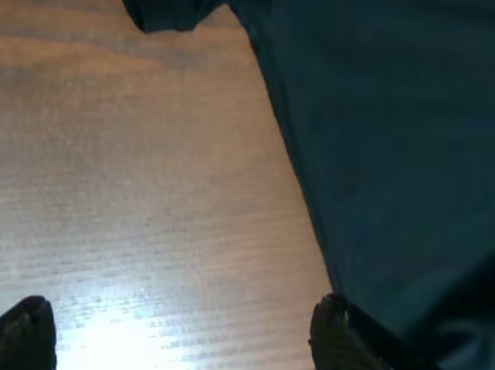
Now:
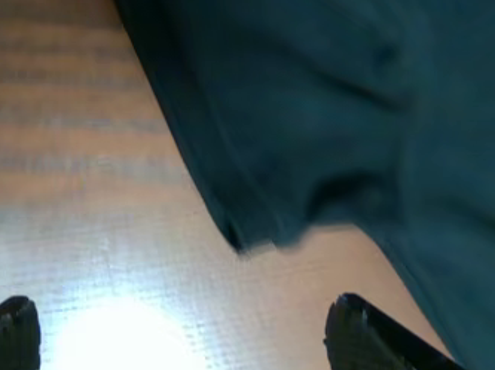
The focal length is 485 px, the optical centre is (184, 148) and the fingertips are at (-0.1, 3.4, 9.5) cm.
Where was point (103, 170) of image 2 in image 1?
[92, 42]
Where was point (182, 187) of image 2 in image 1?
[152, 61]
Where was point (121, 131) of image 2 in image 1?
[105, 13]
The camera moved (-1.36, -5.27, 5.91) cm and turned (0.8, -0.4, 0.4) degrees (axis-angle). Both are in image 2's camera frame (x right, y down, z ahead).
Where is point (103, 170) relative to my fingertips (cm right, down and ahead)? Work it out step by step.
In image 1: (92, 42)
Lens distortion: small
Corrected for the turn = (92, 42) rotated by (-0.8, 0.4, -0.4) degrees = (95, 50)
Shift in y = 50 − 170 = -120 px
Pixels from centre = 50 − 148 = -98 px
Depth = (focal length × move down − pixels from centre × move ahead) / shift = (485 × (-5.27) − (-98) × 5.91) / (-120) = (-2555.95 − (-579.18)) / (-120) = -1976.77 / (-120) = 16.5 cm
Right of the camera = (x − centre x) × depth / focal length = (103 − 184) × 16.5 / 485 = -2.8 cm
Down from the camera = (y − centre y) × depth / focal length = (170 − 148) × 16.5 / 485 = 0.7 cm
Offset = (right, down, depth) − fingertips = (-2.8, 0.7, 16.5) − (-0.1, 3.4, 9.5) = (-2.7, -2.7, 7.0) cm
If I closed now, would that point be between the fingertips? no
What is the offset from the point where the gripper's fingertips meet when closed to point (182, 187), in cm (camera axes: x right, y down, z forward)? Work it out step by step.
In image 1: (152, 61)
Lens distortion: small
Corrected for the turn = (152, 61) rotated by (-0.8, 0.4, -0.4) degrees = (155, 68)
Shift in y = 68 − 187 = -119 px
Pixels from centre = 68 − 148 = -80 px
Depth = (focal length × move down − pixels from centre × move ahead) / shift = (485 × (-5.27) − (-80) × 5.91) / (-119) = (-2555.95 − (-472.8)) / (-119) = -2083.15 / (-119) = 17.5 cm
Right of the camera = (x − centre x) × depth / focal length = (182 − 184) × 17.5 / 485 = -0.1 cm
Down from the camera = (y − centre y) × depth / focal length = (187 − 148) × 17.5 / 485 = 1.4 cm
Offset = (right, down, depth) − fingertips = (-0.1, 1.4, 17.5) − (-0.1, 3.4, 9.5) = (0.0, -2.0, 8.0) cm
If I closed now, would that point be between the fingertips? no
